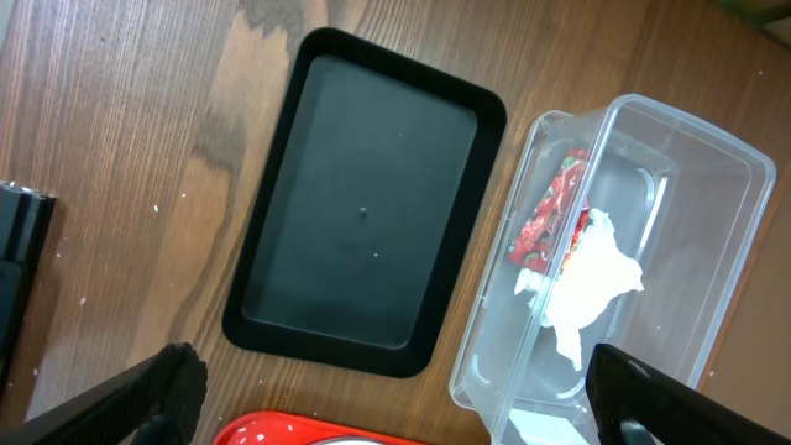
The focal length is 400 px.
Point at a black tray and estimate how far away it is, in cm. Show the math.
Pixel: (388, 134)
Edge pixels: (321, 361), (410, 60)
Apparent size = √((410 − 321)² + (361 − 60)²) = 314 px
Physical size ≈ 29.0 cm
Depth = focal length × physical size / apparent size = 400 × 29.0 / 314 = 36.9 cm
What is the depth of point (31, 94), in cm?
30.3
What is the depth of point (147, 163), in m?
0.327
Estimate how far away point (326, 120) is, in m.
0.355
